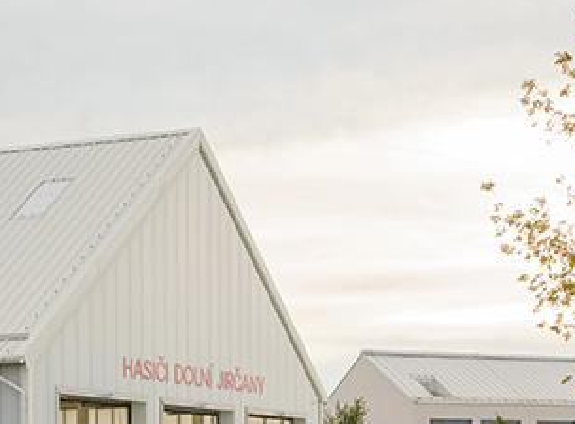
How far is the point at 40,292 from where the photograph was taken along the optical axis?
33.2m

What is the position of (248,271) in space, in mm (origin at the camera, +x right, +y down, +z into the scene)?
(-1020, 1573, 41179)

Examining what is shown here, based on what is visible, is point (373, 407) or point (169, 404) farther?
point (373, 407)

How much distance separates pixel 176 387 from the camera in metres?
36.9

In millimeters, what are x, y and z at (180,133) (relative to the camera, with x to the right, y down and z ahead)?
(-2649, -1950, 38795)

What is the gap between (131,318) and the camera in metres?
35.2

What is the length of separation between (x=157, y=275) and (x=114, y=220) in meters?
2.02

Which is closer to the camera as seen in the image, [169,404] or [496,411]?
[169,404]

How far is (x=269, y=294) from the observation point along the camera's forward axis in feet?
138

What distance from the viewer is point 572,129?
17.1 m

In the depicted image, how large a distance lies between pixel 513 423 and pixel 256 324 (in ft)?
107

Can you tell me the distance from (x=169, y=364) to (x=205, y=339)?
6.47 feet

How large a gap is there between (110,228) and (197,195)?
423cm

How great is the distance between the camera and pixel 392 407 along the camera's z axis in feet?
231

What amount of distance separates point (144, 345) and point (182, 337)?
181 centimetres

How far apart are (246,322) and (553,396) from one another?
116 ft

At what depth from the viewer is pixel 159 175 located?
121ft

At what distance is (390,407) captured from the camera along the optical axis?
7055cm

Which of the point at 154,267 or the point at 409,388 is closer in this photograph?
the point at 154,267

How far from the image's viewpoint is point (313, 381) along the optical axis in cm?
4399

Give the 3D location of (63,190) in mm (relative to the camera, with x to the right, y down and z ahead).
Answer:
(-5459, -531, 38259)
